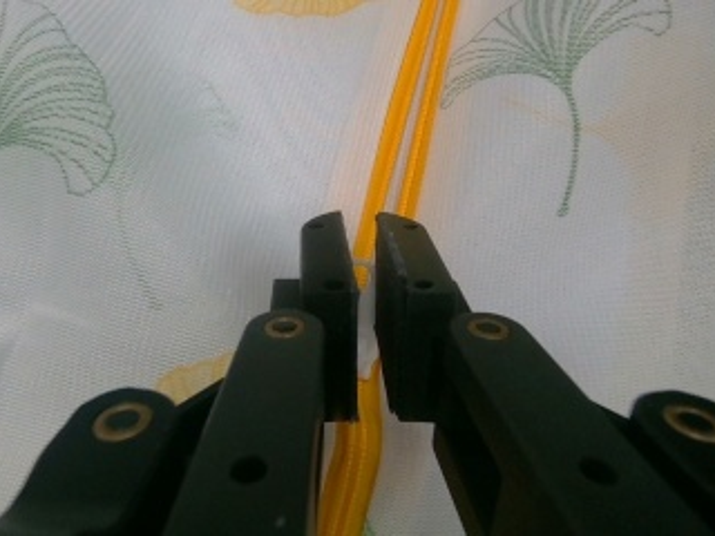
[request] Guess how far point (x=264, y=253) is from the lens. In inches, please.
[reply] 4.2 in
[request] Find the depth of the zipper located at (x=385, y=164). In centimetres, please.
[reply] 12.2 cm
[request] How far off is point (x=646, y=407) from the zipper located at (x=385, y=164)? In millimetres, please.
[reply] 78 mm
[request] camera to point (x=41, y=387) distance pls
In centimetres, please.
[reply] 9.0 cm
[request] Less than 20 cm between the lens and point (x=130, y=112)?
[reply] yes
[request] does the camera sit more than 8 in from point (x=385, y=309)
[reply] no
